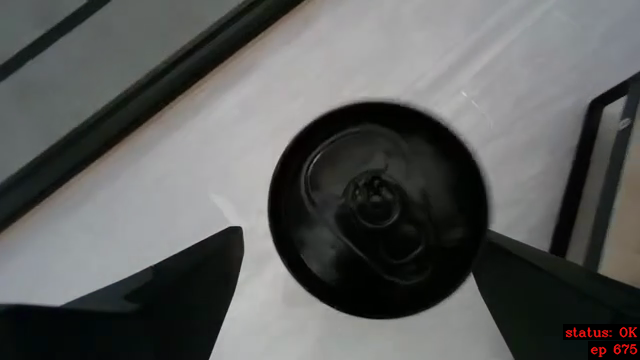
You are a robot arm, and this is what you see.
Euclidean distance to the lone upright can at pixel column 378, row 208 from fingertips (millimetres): 32
